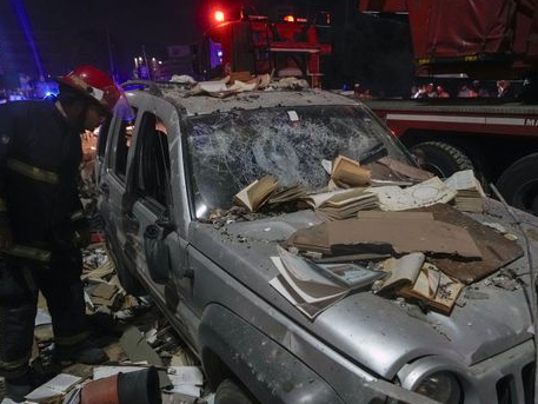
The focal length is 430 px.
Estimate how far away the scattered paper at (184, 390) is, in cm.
288.9
